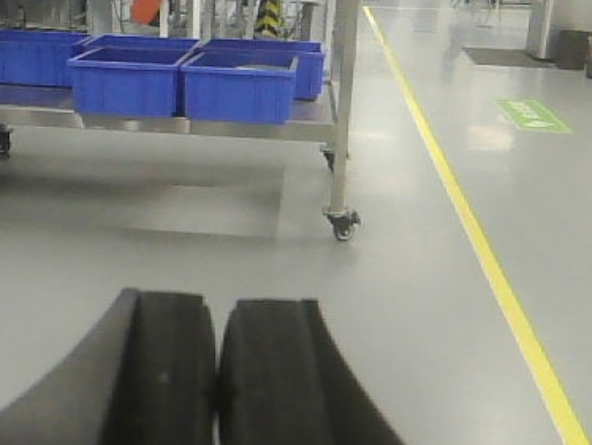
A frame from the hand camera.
the spot at pixel (428, 189) or the spot at pixel (201, 227) farther away:
spot at pixel (428, 189)
the spot at pixel (181, 110) distance to camera (metres):
2.4
the spot at pixel (56, 41) to the spot at pixel (181, 110) dist (metres):
0.7
